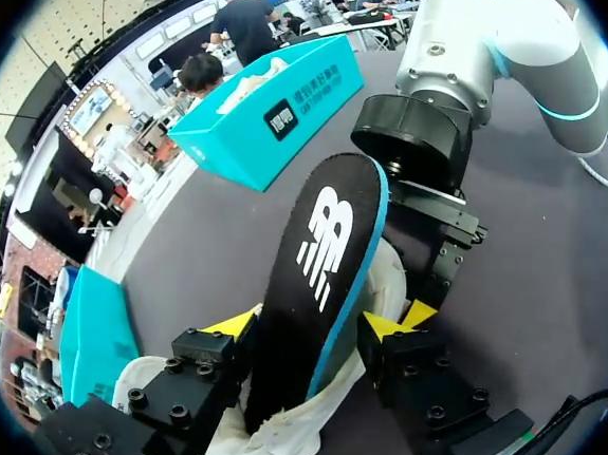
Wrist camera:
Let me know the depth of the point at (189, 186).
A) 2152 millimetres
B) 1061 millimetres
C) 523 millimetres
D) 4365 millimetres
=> C
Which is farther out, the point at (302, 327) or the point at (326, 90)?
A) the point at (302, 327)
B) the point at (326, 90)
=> B
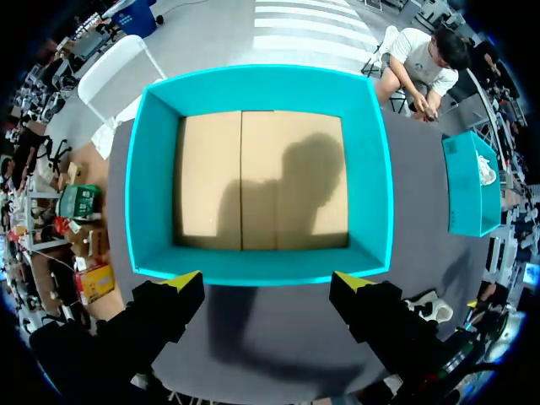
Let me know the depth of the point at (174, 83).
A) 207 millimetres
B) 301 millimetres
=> A
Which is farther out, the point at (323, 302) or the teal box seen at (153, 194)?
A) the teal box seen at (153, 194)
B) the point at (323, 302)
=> B
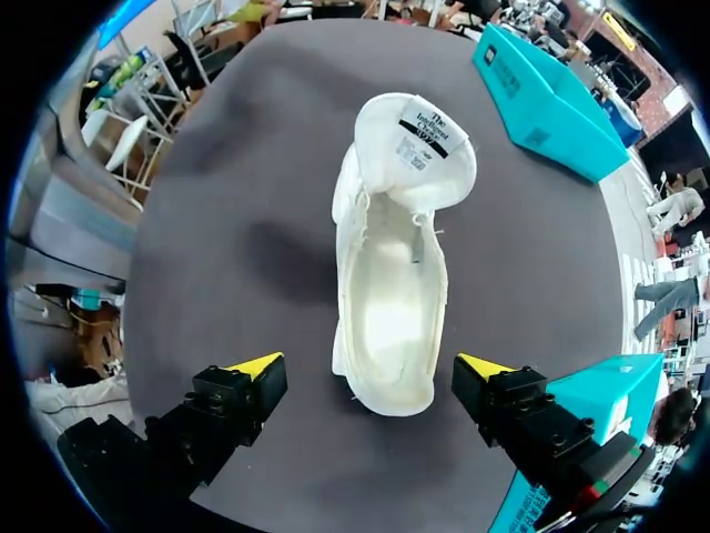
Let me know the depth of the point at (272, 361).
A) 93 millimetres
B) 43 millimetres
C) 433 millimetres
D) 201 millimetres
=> A
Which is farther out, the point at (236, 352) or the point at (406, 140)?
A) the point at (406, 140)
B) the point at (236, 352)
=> B
